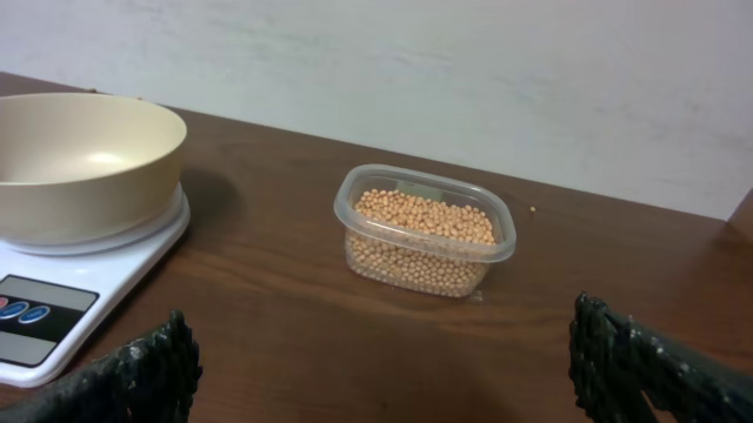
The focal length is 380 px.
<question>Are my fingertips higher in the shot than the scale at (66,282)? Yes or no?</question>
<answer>No.</answer>
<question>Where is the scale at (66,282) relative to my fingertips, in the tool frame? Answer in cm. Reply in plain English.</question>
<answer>The TCP reaches the scale at (66,282) after a tool-frame translation of 21.7 centimetres left, 8.6 centimetres down and 14.8 centimetres forward.</answer>
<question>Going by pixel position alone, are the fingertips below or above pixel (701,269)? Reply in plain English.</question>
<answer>The fingertips appear below pixel (701,269) in the frame.</answer>
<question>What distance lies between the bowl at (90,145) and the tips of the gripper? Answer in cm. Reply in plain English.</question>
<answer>The gap between the jaw tips and the bowl at (90,145) is about 38.4 centimetres.</answer>
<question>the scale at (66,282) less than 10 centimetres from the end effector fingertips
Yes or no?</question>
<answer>No.</answer>
